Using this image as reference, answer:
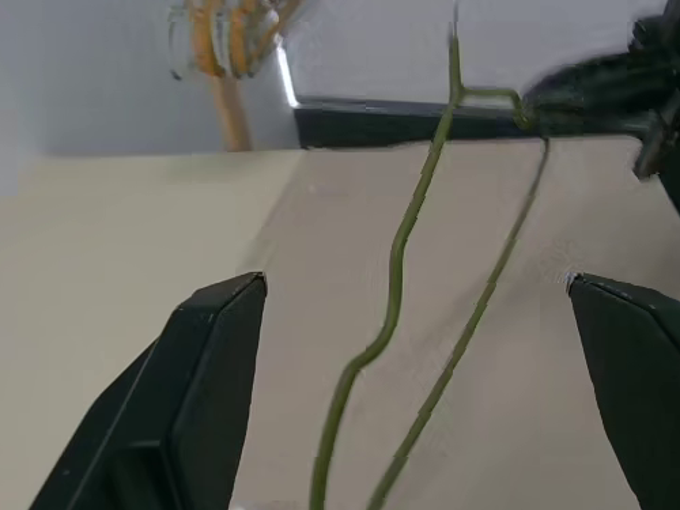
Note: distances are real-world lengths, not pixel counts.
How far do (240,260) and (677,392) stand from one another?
44.6 centimetres

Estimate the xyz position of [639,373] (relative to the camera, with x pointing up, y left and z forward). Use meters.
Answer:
(-0.018, -0.045, 0.078)

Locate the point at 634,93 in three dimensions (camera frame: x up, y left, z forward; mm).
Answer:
(78, -142, 251)

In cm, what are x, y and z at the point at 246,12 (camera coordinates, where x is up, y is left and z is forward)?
(24.4, 9.4, 54.2)

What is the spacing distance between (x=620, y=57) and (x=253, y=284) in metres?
0.250

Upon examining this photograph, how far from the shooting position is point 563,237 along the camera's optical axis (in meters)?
0.446

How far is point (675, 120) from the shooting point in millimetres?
249

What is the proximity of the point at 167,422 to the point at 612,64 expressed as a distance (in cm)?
27.6

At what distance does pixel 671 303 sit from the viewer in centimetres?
7.9

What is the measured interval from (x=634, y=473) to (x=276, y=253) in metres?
0.429

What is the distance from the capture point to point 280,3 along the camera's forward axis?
626 millimetres

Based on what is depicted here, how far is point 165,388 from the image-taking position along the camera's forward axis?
0.217 feet

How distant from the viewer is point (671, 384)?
2.79 inches

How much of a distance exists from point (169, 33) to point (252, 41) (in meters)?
0.080

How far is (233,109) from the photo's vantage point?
0.682 m

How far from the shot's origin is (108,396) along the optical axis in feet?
0.218

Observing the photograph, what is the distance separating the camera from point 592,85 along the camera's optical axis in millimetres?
256
